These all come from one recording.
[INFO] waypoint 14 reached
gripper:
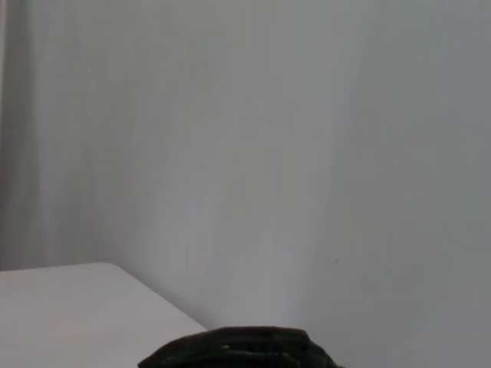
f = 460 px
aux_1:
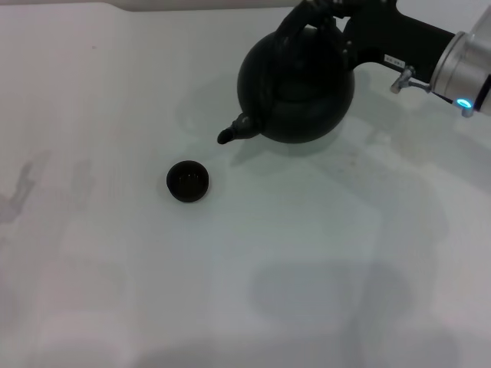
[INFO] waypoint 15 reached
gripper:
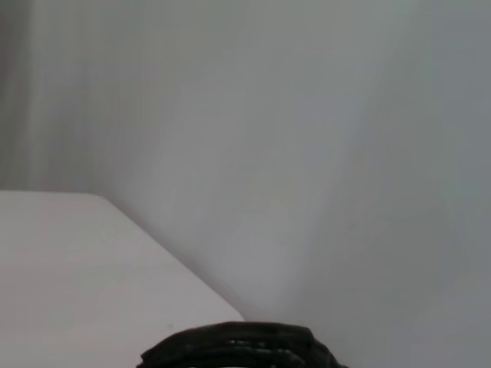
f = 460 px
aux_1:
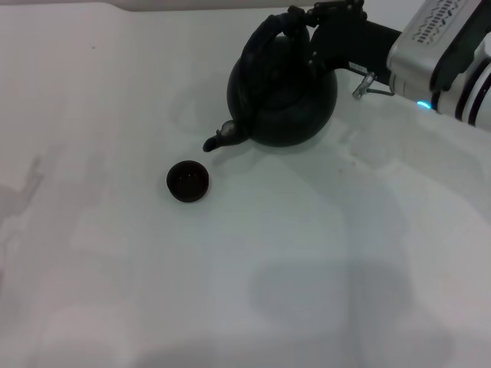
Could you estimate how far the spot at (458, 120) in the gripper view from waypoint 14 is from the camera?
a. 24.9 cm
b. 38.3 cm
b. 38.3 cm
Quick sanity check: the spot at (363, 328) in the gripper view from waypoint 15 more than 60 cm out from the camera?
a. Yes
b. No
b. No
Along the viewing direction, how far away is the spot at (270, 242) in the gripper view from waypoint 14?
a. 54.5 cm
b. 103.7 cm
a. 54.5 cm
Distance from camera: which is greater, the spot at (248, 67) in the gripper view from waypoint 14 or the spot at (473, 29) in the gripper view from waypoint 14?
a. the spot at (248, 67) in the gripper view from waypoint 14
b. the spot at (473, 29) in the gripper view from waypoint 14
a. the spot at (248, 67) in the gripper view from waypoint 14
